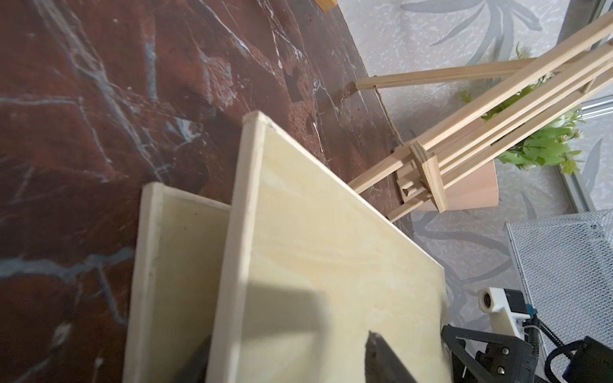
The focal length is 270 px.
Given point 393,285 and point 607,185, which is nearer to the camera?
point 393,285

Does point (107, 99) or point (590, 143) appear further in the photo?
point (590, 143)

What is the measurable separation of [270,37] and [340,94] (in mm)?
164

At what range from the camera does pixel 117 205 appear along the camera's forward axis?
85 millimetres

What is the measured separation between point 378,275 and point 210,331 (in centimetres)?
9.7

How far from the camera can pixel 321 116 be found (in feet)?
0.892

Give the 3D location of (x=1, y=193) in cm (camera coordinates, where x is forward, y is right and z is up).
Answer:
(6.1, -7.4, -0.1)

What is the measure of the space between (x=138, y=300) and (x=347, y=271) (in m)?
0.082

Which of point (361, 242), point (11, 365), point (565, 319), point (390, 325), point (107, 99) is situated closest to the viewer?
point (11, 365)

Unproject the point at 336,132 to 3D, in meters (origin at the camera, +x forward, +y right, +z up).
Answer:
(0.310, 0.034, 0.063)

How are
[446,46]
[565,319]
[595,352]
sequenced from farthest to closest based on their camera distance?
[565,319], [446,46], [595,352]

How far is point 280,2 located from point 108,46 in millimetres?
184

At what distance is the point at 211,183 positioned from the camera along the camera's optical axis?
12.3 centimetres

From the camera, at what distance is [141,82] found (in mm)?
101

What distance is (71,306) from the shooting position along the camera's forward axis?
2.71 inches

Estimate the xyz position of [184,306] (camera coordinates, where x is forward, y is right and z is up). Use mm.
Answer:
(93, -43, -38)

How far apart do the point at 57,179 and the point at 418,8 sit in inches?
23.04

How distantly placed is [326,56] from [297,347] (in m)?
0.311

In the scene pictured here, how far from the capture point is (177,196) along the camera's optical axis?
0.323 feet

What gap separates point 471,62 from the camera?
60.9cm

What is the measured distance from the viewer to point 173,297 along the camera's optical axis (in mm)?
90

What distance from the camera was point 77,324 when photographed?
2.73 inches

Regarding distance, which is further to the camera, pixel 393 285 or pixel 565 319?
pixel 565 319
